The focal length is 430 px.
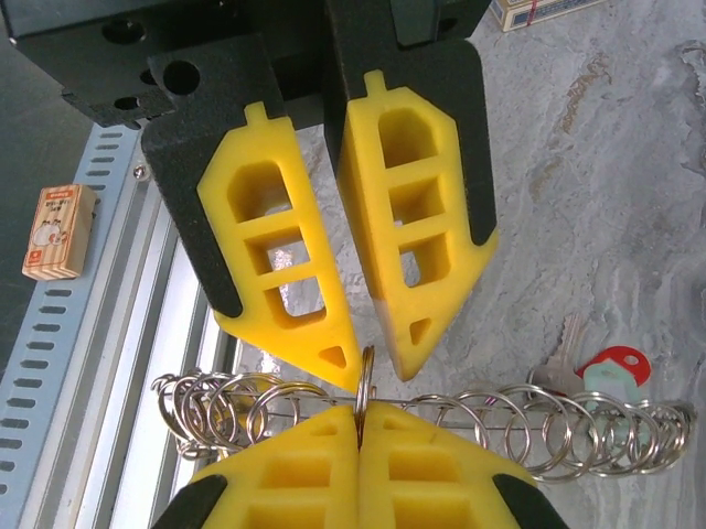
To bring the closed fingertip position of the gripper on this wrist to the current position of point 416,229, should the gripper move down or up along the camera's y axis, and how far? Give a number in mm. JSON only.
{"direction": "up", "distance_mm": 42}

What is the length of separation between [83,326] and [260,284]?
22.7cm

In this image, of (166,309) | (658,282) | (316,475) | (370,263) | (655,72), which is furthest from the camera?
(655,72)

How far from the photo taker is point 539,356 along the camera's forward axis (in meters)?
0.220

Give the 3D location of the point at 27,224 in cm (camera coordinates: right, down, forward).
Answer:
(-22.1, -2.8, 28.8)

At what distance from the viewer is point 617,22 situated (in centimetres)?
29.4

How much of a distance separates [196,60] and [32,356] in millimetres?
257

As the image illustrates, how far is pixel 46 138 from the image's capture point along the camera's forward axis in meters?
0.315

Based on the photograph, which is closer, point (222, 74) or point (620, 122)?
point (222, 74)

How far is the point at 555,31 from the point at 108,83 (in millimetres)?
312

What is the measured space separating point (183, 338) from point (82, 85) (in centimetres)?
18.7

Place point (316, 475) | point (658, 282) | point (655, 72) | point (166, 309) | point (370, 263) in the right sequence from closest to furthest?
1. point (316, 475)
2. point (370, 263)
3. point (658, 282)
4. point (166, 309)
5. point (655, 72)

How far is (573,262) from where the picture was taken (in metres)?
0.236

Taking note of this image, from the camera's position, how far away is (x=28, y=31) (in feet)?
0.223

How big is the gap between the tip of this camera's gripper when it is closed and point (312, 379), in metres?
0.139

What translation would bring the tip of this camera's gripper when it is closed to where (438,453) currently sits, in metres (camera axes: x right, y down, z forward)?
(0.013, -0.004, -0.022)

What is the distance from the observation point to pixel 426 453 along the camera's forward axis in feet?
0.234

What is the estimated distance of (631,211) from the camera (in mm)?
243

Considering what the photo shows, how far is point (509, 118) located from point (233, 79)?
241mm

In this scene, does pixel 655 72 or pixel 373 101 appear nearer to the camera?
pixel 373 101

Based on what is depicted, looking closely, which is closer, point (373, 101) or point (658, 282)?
point (373, 101)

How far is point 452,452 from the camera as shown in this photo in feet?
0.230

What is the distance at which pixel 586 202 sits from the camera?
0.248m

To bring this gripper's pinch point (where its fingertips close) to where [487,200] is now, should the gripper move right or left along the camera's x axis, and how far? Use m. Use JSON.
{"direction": "right", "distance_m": 0.026}

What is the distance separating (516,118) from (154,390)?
27.2 centimetres

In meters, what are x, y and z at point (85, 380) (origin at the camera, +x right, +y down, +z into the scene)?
(-0.153, 0.066, 0.243)

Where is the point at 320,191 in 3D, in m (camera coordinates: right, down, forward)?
(-0.021, -0.046, 0.271)
